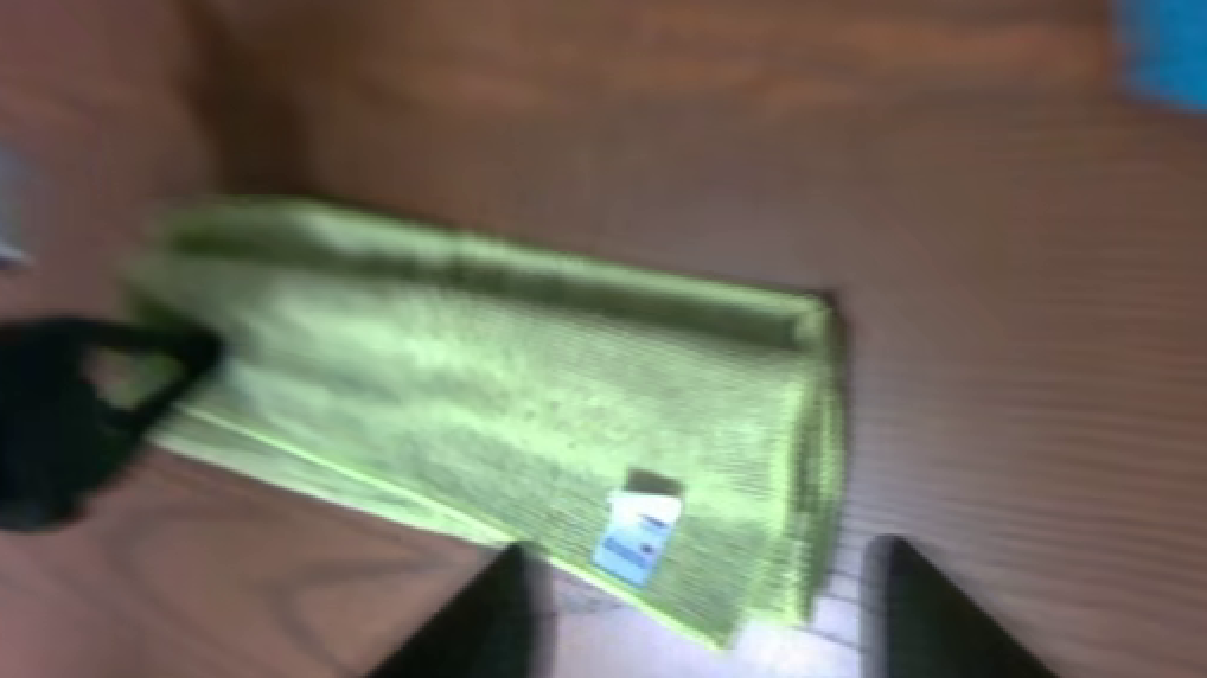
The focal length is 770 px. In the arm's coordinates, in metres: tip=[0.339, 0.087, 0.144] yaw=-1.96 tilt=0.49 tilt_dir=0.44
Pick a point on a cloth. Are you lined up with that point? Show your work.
Cloth: at (470, 380)
Going straight down, the gripper lands at: (886, 379)
Gap right in the picture ≈ -0.152 m
Gap up in the picture ≈ -0.011 m
Picture right, in the arm's axes = (cos(yaw), sin(yaw)) = (cos(-1.96), sin(-1.96)) = (-0.379, -0.925)
Picture up, in the arm's axes = (-sin(yaw), cos(yaw)) = (0.925, -0.379)
Move = gap right × picture right + gap up × picture up = -0.152 × (-0.379, -0.925) + (-0.011) × (0.925, -0.379) = (0.047, 0.145) m
Target = tip + move = (0.339, 0.087) + (0.047, 0.145) = (0.386, 0.232) m
Length of the move = √(0.047² + 0.145²) = 0.152 m
Lined up (within 0.02 m)? 0.152 ≥ 0.02, so no
